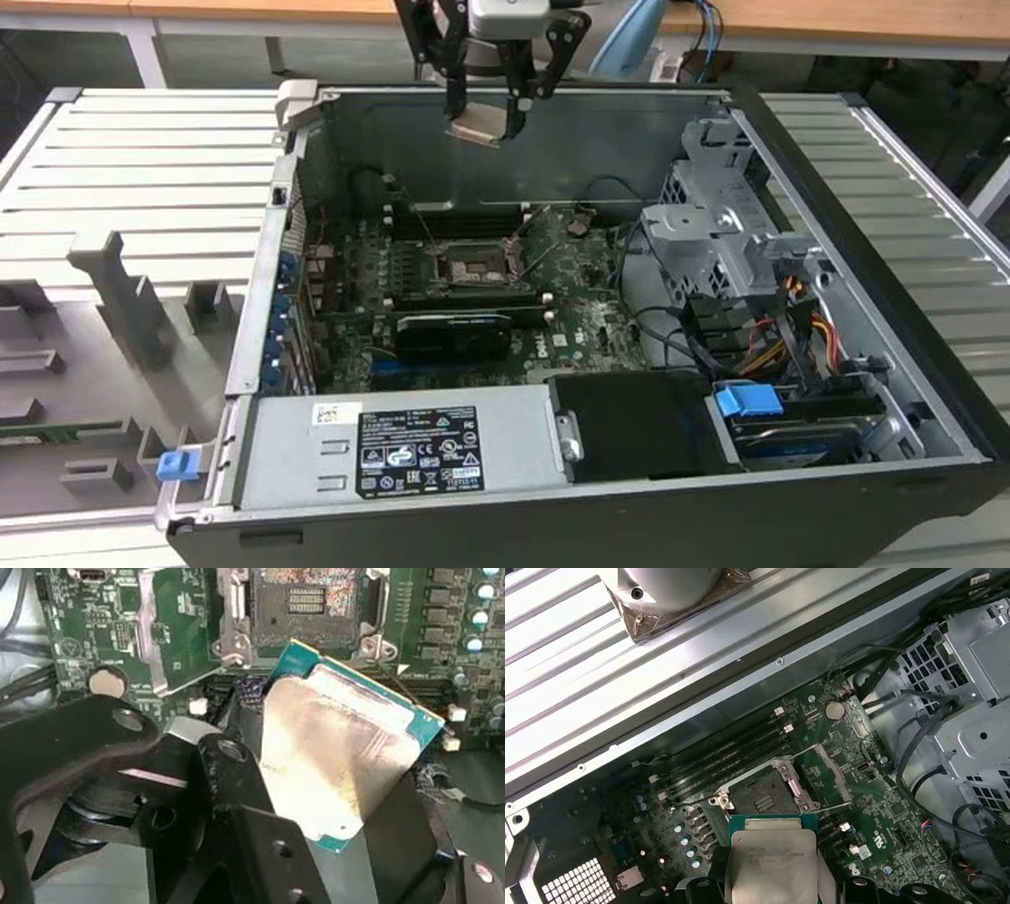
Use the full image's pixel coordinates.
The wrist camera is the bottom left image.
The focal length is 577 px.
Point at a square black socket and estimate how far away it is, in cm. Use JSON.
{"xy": [305, 588], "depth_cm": 29.8}
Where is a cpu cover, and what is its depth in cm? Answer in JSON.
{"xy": [149, 614], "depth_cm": 30.6}
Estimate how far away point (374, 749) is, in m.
0.15
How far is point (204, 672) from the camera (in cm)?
32.8
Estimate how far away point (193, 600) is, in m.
0.30
